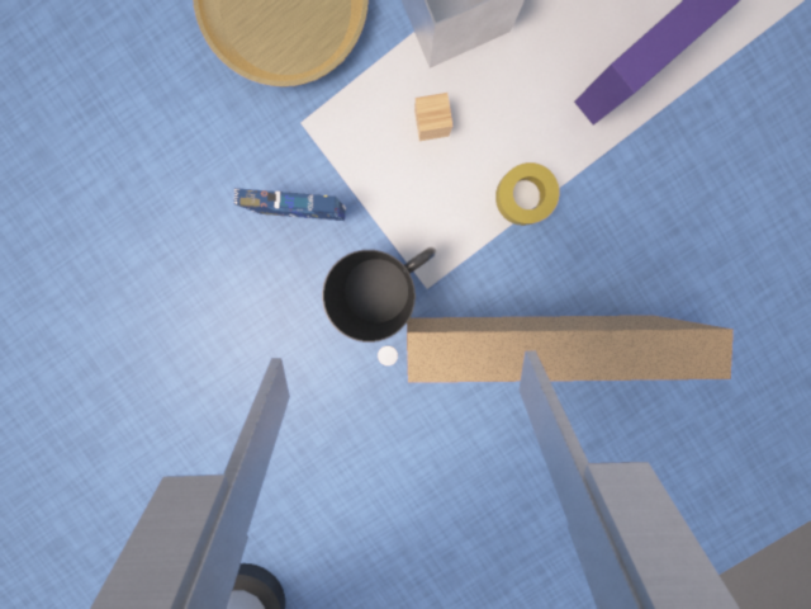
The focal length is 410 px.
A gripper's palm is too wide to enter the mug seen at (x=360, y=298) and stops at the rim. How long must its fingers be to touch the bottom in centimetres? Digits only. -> 9.2
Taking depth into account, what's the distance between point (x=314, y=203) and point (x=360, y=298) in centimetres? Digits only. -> 10.8
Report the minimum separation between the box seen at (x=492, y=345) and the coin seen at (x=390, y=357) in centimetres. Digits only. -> 1.0
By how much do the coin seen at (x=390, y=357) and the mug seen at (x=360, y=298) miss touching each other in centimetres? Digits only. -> 2.6
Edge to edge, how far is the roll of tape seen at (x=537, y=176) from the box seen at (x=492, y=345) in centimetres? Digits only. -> 9.4
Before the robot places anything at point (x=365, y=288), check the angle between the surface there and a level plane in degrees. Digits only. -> 0
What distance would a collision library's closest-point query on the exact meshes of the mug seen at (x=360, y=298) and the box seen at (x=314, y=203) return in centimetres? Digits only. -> 4.3
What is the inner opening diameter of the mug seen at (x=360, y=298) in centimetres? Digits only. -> 7.3
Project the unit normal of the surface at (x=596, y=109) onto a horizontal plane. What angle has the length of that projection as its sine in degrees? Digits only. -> 90
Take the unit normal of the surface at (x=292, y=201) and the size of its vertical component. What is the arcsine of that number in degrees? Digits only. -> 89
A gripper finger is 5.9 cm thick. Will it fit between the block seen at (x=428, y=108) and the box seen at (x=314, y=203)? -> yes
